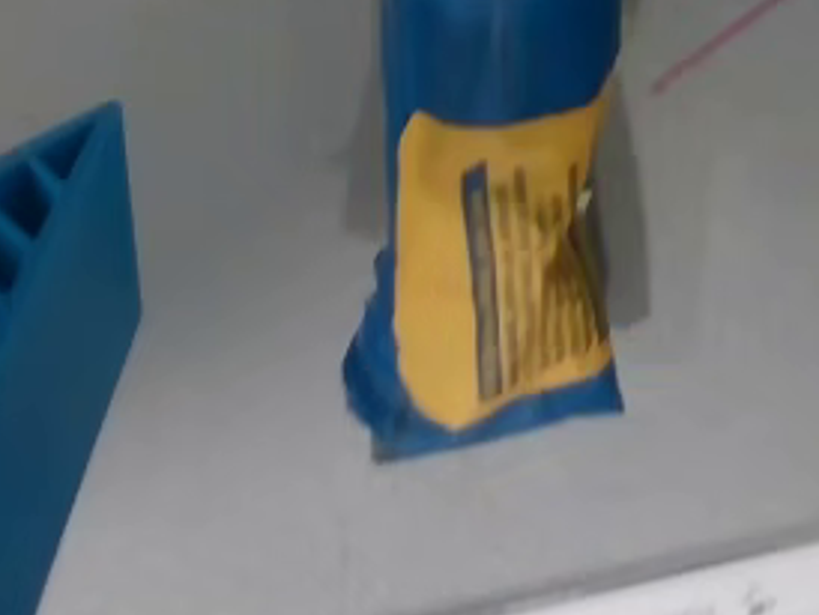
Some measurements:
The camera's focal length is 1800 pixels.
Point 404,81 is 2.3 centimetres above the tabletop.
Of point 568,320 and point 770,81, point 568,320 is higher.
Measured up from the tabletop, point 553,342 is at 2.7 centimetres.
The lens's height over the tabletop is 24.7 centimetres.
